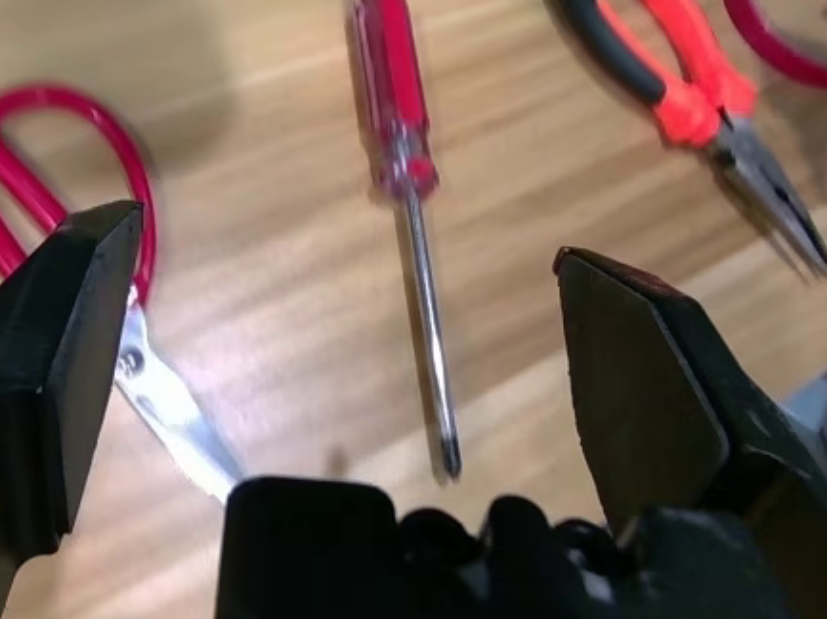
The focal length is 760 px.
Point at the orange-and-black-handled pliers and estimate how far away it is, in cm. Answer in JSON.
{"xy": [703, 109], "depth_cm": 28.9}
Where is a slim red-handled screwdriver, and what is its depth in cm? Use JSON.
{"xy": [407, 172], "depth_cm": 26.3}
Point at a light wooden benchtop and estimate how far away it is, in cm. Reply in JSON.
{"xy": [186, 0], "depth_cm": 29.2}
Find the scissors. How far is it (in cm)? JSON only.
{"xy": [151, 386], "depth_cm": 22.7}
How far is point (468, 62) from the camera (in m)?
0.296
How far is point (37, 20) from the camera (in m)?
0.279
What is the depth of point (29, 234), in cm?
24.4
